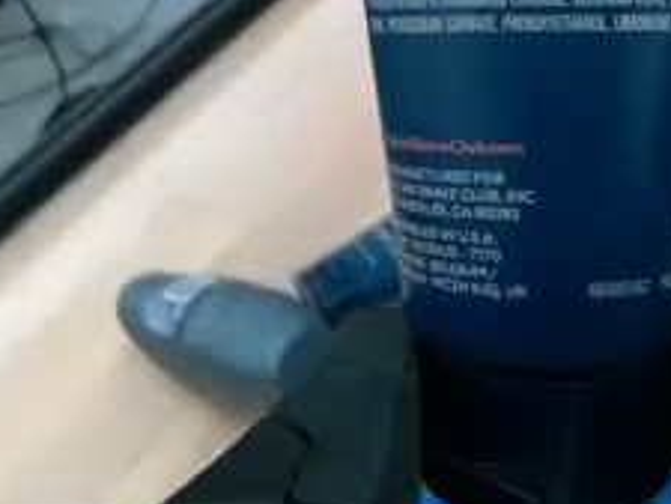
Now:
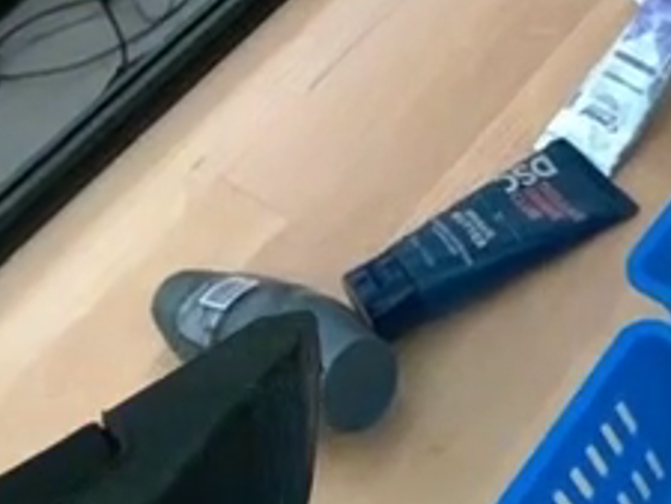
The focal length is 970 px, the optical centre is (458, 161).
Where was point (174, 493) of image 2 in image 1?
on the gripper
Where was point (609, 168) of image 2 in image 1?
hidden
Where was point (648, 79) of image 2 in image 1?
hidden
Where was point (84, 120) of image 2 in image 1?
[48, 140]
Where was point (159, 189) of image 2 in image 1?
[120, 204]
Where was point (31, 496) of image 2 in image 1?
on the gripper
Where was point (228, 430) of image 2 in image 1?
on the gripper
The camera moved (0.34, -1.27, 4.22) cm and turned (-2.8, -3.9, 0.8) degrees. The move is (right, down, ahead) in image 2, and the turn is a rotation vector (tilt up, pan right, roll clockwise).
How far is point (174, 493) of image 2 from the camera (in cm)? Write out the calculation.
In image 1: it moves with the camera, so can't triangulate
Estimated depth ≈ 6.6 cm
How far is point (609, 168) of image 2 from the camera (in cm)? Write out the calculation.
In image 1: hidden, so can't triangulate
Estimated depth ≈ 35.7 cm
